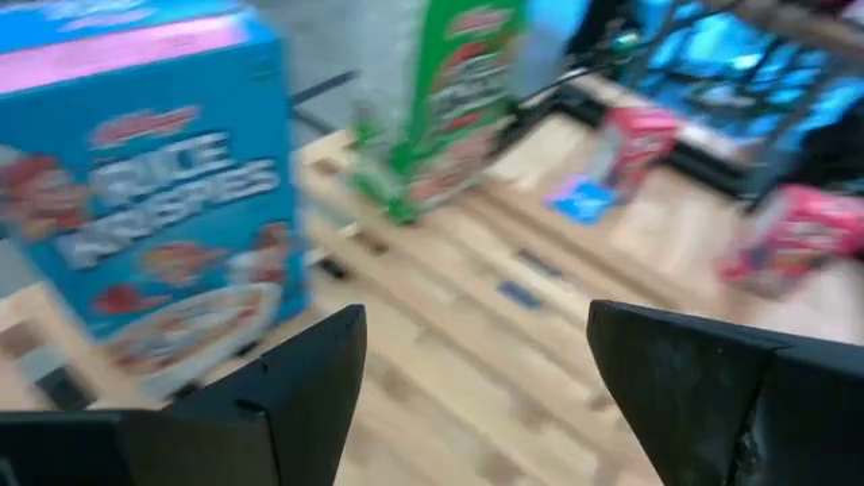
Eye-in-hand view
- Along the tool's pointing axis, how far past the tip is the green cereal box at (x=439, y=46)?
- 0.107 m.
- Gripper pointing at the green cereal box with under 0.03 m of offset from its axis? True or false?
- False.
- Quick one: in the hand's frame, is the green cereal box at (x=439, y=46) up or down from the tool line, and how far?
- Up: 0.073 m.
